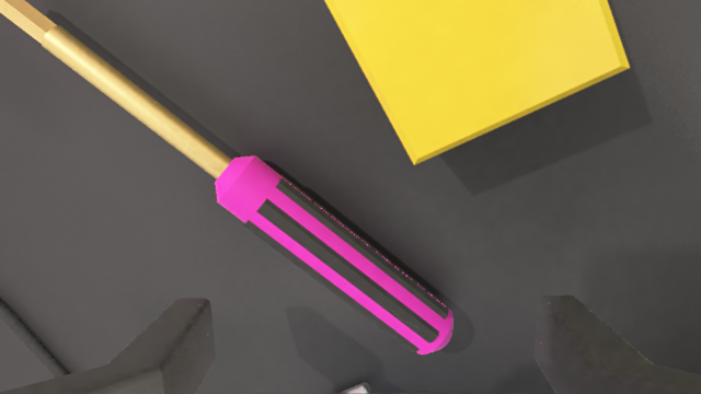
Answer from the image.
In camera coordinates, the screwdriver located at (268,204) has a depth of 9.9 cm.
The distance from point (68,306) to the screwdriver located at (268,204) is 7.9 cm.
In camera coordinates, point (690,322) has a depth of 11.3 cm.
Of point (654,161) and point (68,306), the camera is closer to point (654,161).
From where the picture was taken, point (11,29) is about 10.3 cm away.
From the viewpoint of this photo, point (49,242) is 12.8 cm away.
Point (55,256) appears at a camera distance of 13.0 cm.
